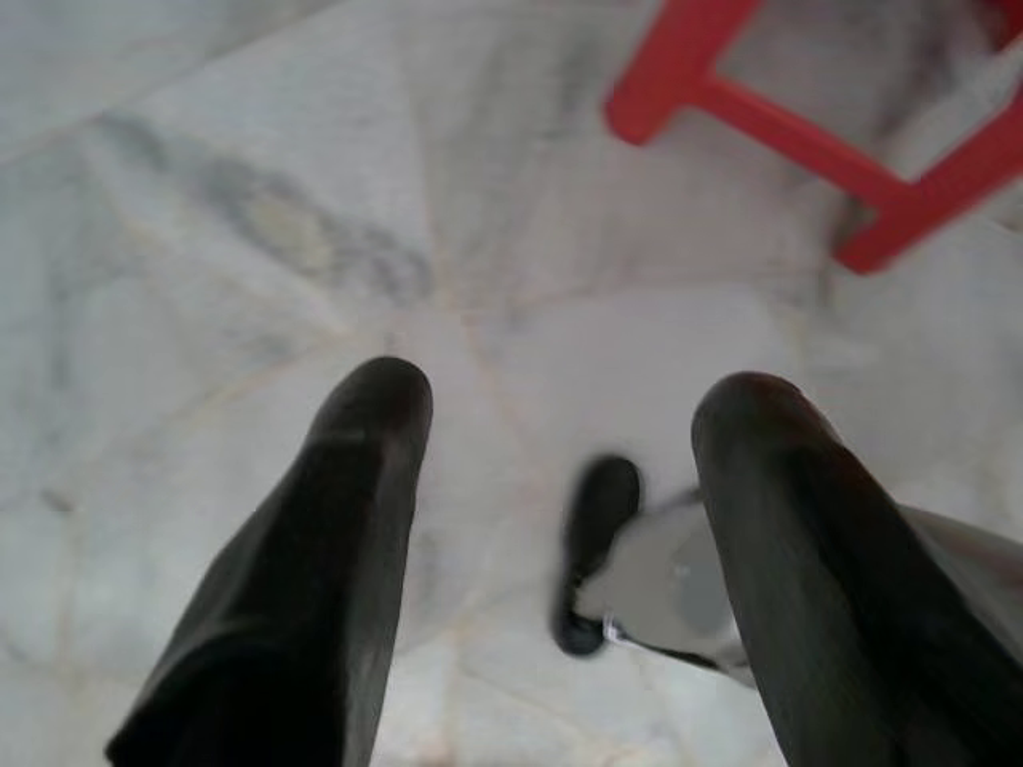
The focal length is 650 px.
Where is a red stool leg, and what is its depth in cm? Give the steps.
Location: (683, 43)
Edge pixels: (646, 38), (704, 79)
Size in the image = sqrt((704 - 646)^2 + (79 - 38)^2) = 71 px
Actual size ≈ 6.1 cm
Depth = focal length * actual size / size in the image = 650 * 6.1 / 71 = 55.8 cm
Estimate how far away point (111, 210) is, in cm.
66.4
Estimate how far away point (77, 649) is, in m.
0.64
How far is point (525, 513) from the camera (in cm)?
65.1
